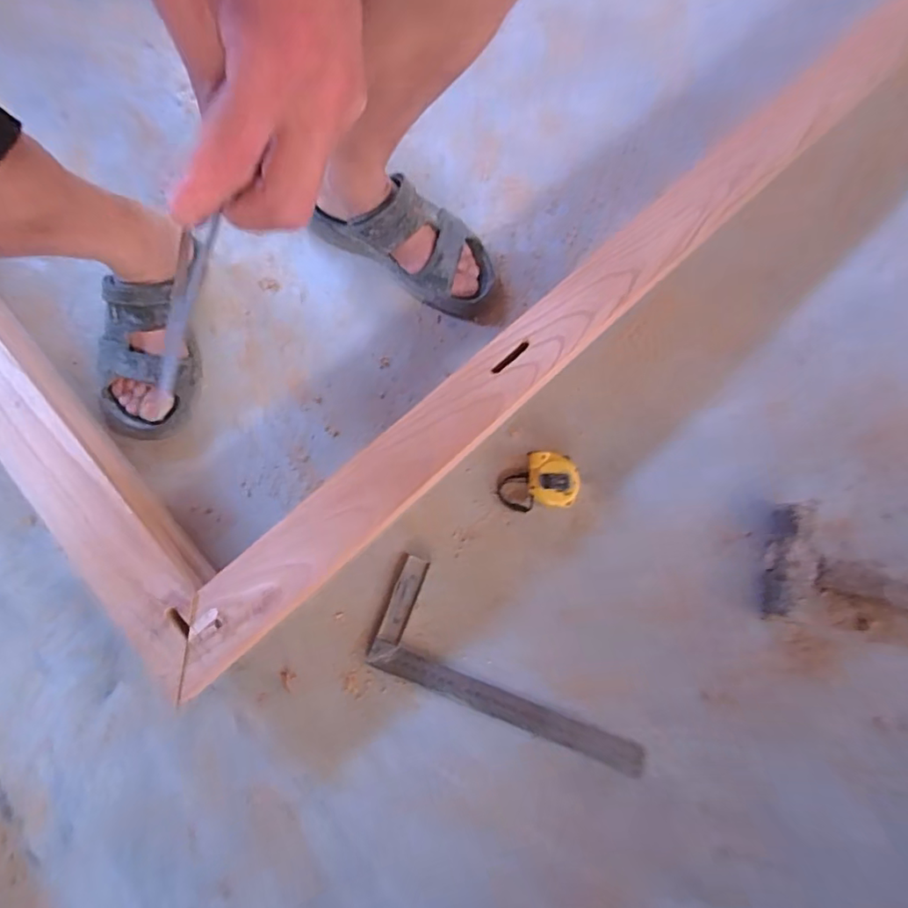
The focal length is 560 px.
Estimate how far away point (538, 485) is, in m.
0.614
